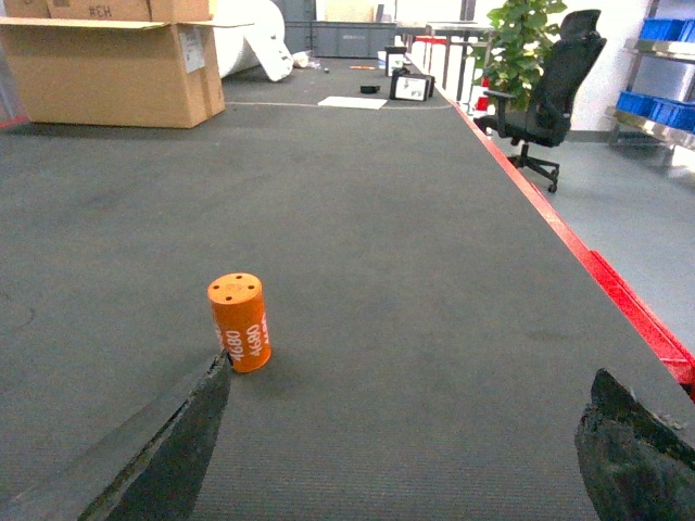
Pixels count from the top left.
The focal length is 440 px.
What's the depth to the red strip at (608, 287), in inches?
21.1 in
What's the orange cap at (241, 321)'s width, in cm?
4.4 cm
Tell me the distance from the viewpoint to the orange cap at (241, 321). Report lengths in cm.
36.3 cm
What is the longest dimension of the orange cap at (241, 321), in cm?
9.1 cm
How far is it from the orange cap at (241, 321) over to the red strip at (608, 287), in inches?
17.4 in
